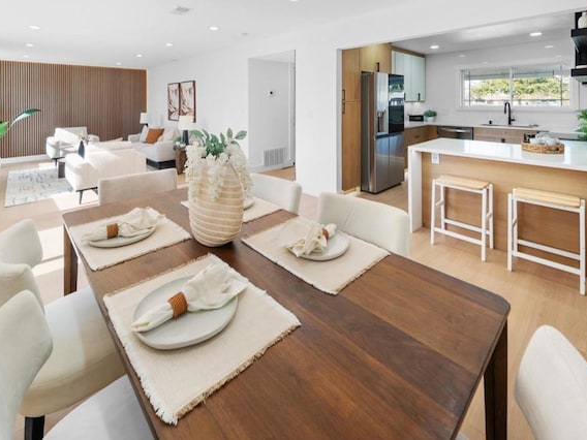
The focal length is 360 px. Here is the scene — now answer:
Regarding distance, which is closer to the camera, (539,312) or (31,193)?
(539,312)

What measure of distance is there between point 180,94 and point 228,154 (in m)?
7.94

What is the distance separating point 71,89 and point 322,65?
25.6 ft

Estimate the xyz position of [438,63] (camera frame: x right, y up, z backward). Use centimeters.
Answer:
(306, 330, -769)

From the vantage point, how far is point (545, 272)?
2.99 meters

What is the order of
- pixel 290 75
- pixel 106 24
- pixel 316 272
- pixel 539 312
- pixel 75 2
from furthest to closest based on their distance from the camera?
pixel 290 75
pixel 106 24
pixel 75 2
pixel 539 312
pixel 316 272

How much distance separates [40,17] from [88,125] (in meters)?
5.84

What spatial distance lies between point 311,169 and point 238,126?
85.6 inches

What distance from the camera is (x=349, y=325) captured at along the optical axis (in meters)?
0.95

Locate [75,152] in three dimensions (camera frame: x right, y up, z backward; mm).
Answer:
(-4179, 1300, -6901)

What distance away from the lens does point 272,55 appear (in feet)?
20.3

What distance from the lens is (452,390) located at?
747mm

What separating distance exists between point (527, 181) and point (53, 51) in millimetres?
8498

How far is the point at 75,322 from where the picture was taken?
1401 millimetres

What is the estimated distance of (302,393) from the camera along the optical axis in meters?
0.74

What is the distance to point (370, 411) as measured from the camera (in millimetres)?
695

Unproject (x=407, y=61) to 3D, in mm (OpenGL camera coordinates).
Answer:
(2238, 3112, -7142)

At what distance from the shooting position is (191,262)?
4.41ft

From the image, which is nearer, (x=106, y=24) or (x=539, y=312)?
(x=539, y=312)

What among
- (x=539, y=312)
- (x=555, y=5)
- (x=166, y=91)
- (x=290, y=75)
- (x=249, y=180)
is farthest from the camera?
(x=166, y=91)

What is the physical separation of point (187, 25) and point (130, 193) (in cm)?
360

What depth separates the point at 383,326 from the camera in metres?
0.95

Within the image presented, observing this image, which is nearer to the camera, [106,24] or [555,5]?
[555,5]
